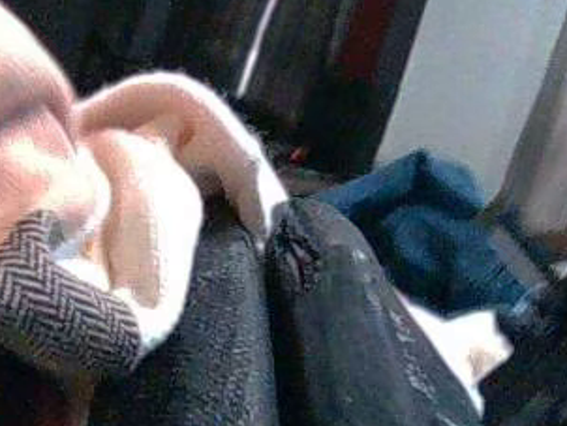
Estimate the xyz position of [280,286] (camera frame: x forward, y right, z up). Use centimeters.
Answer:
(7.4, 0.0, -0.7)

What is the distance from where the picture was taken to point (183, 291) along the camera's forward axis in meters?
0.067

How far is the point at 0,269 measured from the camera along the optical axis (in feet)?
0.199

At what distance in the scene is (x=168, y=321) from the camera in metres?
0.064

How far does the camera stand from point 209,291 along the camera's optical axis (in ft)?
0.223

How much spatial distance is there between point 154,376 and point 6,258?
0.016 meters

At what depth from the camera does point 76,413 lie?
77 mm

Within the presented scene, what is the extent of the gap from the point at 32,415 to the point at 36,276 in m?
0.022

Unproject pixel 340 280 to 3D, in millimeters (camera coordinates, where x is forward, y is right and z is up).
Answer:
(74, 5, -6)

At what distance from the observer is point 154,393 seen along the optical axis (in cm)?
6.1

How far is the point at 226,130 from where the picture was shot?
0.086m

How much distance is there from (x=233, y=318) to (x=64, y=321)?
15 millimetres

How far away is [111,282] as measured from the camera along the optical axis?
68mm

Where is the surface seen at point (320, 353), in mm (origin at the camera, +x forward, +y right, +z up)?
(67, 3, -12)

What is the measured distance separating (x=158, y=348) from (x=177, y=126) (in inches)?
1.30

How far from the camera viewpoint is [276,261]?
0.249ft
